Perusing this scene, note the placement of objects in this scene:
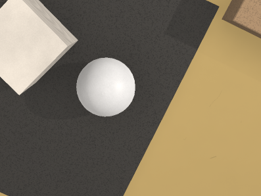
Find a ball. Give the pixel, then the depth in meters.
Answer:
(106, 87), 0.349 meters

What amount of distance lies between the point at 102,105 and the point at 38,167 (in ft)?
0.415

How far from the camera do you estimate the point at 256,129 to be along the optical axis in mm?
417

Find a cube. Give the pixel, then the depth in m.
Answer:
(22,41), 0.334 m

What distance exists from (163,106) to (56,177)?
0.142 meters

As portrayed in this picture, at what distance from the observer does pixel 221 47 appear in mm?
398

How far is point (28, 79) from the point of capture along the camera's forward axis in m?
0.342

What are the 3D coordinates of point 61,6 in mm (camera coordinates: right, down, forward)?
(-69, -92, 389)

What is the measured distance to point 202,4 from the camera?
387mm

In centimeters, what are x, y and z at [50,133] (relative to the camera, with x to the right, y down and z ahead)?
(-8.6, 3.8, 41.9)

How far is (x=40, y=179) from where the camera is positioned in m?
0.431

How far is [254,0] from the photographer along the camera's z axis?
0.343 meters

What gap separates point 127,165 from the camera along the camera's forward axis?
42.6 cm

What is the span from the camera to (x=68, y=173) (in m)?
0.429
